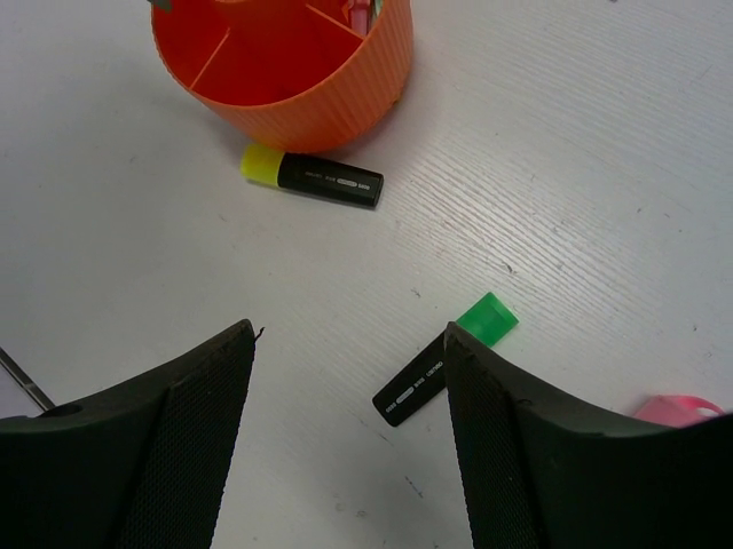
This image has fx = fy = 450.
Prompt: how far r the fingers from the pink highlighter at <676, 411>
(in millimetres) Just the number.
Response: 191

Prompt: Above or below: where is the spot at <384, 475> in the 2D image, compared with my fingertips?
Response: below

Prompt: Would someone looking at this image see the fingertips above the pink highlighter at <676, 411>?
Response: yes

